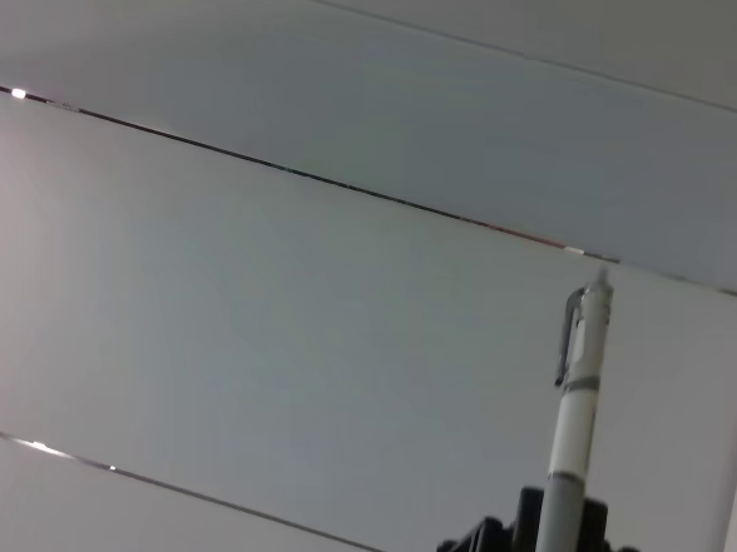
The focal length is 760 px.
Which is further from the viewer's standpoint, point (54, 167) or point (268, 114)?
point (54, 167)

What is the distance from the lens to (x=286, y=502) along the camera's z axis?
86.6 centimetres

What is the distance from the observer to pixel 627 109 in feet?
1.84

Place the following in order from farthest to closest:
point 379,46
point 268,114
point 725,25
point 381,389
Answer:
point 381,389 > point 268,114 > point 379,46 > point 725,25

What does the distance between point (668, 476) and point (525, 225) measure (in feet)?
1.07

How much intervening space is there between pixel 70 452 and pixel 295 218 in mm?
378

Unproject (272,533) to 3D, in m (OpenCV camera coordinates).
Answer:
(-0.108, 0.291, 0.859)

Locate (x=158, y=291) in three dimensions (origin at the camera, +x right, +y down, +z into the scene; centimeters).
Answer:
(-25.4, 1.8, 92.1)

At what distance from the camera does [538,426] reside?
874mm

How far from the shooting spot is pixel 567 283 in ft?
2.96

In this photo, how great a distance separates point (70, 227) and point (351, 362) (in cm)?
38.5

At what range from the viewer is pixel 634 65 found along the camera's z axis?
506 millimetres

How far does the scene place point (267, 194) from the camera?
3.074 feet

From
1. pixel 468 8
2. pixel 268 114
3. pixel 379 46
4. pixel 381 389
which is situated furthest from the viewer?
pixel 381 389

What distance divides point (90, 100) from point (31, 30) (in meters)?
0.16

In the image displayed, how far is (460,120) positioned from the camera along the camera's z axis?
26.02 inches

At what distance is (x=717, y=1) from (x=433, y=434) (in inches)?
22.58

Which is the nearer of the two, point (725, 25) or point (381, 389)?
point (725, 25)

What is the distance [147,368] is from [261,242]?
0.661 feet

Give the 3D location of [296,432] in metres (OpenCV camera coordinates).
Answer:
(-0.084, 0.182, 0.881)

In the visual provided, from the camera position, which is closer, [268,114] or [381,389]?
[268,114]

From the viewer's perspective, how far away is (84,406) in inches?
35.38

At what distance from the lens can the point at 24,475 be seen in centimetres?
88.6
